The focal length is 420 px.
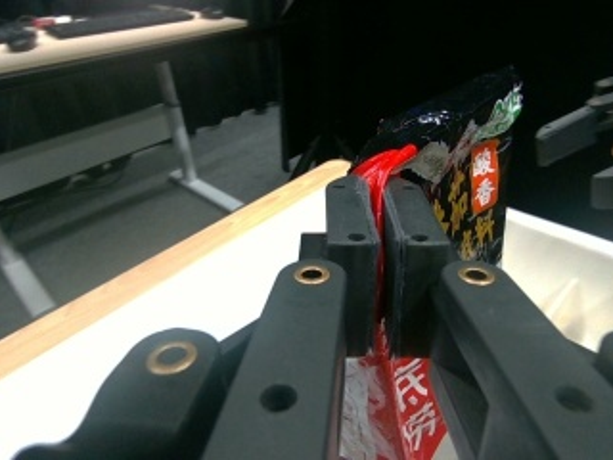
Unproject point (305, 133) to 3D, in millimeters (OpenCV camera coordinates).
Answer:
(0, -378, 1635)

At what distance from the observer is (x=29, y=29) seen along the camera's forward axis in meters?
1.267

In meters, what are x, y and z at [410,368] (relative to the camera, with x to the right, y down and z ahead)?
(0.029, 0.038, 0.112)

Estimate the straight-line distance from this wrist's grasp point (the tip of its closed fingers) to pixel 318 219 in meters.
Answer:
0.463

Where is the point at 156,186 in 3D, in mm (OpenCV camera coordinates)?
(-708, -205, 2044)

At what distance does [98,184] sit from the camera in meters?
2.100

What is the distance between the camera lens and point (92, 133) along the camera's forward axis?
1669 millimetres

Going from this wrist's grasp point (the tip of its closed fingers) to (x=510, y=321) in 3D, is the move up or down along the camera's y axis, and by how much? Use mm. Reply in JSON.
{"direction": "down", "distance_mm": 19}

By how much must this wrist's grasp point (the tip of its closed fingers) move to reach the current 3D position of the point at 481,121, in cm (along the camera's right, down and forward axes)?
(5.2, -3.6, 4.5)

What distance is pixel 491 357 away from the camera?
55 mm

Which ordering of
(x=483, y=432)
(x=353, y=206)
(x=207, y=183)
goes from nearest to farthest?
(x=483, y=432)
(x=353, y=206)
(x=207, y=183)

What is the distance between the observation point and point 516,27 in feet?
3.262

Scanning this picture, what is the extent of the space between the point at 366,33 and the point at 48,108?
137.5 centimetres

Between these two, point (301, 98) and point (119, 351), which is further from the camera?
point (301, 98)

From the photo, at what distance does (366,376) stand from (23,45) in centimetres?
136.7

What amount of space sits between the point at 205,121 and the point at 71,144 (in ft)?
3.187

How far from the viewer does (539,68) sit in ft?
3.235

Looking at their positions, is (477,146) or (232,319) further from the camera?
(232,319)

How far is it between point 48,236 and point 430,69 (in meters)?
1.590

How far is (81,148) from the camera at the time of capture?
1.657m

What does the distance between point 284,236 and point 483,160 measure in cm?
39.5

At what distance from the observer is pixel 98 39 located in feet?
4.011

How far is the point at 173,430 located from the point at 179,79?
8.140 feet

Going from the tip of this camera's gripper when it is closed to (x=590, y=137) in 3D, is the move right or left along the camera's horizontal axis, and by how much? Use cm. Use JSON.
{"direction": "right", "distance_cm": 17.3}

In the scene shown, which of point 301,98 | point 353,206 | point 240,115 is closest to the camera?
point 353,206

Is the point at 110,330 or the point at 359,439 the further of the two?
the point at 110,330

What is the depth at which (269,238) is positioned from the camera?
0.541m
